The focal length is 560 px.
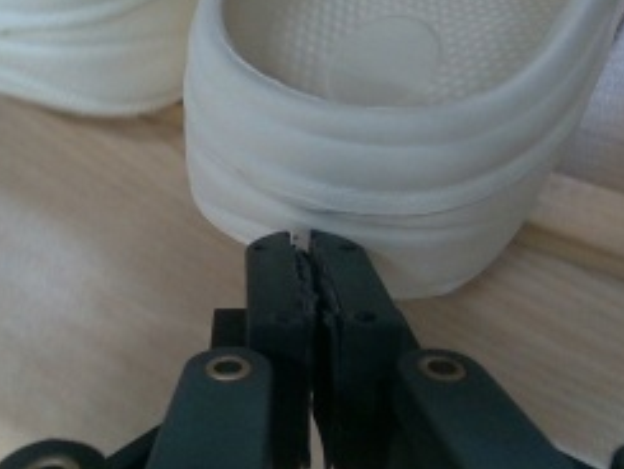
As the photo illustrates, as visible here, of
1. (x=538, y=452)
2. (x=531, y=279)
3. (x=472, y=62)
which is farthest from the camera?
(x=531, y=279)

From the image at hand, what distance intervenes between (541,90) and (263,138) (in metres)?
0.05

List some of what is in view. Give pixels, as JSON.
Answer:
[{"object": "white rubber clog", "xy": [403, 95]}]

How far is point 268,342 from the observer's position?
0.250 ft

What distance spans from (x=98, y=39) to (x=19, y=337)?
0.258 ft

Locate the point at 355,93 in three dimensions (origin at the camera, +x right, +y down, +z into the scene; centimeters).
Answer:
(0.9, -3.2, 12.8)

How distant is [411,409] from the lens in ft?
0.22

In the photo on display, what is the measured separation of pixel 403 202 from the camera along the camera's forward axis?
10.1cm

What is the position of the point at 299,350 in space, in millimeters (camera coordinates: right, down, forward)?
(-2, 16, 77)

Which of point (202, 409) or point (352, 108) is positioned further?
point (352, 108)

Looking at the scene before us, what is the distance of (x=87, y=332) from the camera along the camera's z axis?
0.14 meters

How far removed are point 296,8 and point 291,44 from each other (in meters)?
0.01

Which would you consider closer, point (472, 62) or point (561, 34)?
point (561, 34)

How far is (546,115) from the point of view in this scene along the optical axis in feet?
0.33

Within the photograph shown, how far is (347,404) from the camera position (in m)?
0.08

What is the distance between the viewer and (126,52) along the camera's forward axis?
14.0 centimetres

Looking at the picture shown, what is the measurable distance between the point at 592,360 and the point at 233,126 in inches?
4.06

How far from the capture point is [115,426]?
0.12m
